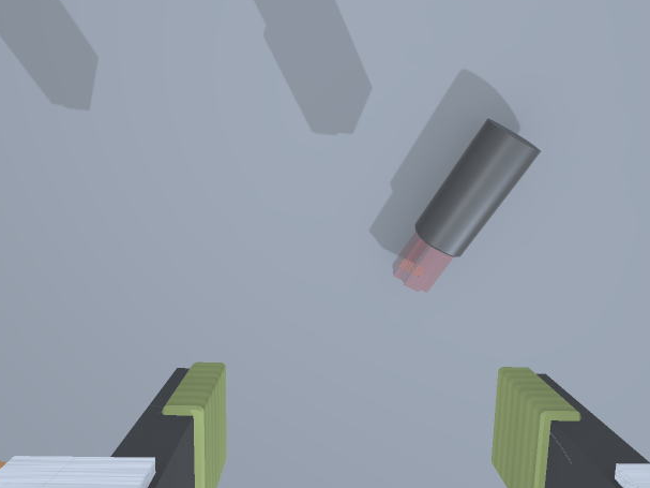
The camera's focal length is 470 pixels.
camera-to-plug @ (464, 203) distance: 4.8 inches
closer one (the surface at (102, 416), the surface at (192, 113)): the surface at (192, 113)
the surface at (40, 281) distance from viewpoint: 6.4 inches
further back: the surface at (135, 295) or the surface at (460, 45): the surface at (135, 295)
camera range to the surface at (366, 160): 5.3 inches
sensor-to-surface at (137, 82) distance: 5.0 inches
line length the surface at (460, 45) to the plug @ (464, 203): 1.5 inches
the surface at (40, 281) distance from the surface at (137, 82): 3.2 inches
